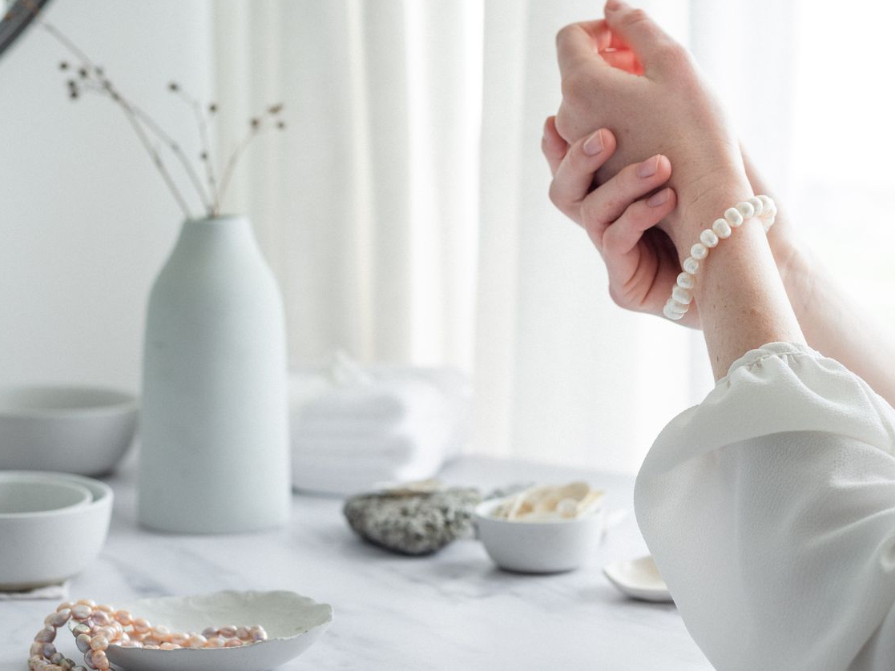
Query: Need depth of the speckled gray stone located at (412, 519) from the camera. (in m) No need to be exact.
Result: 1.16 meters
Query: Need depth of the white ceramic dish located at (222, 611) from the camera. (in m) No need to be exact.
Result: 1.02 meters
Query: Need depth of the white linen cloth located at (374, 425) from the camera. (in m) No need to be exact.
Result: 1.33 meters
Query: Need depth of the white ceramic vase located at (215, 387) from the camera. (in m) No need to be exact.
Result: 1.19 meters
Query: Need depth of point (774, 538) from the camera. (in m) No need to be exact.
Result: 0.84 meters
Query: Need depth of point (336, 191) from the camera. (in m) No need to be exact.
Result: 1.73 meters
